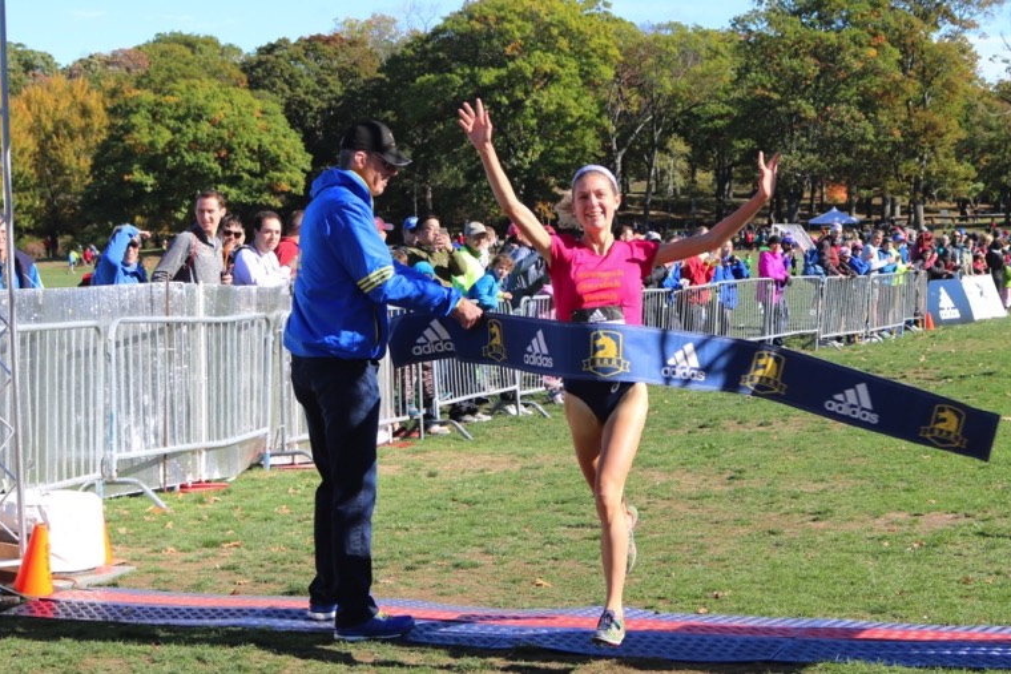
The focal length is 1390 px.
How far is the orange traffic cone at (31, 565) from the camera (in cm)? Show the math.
Endpoints: (37, 523), (43, 597)
Physical span ≈ 39.4 cm
Span in the image = sqrt((43 - 37)^2 + (597 - 523)^2) = 74 px
Depth = focal length * physical span / span in the image = 1390 * 39.4 / 74 = 740.1 cm
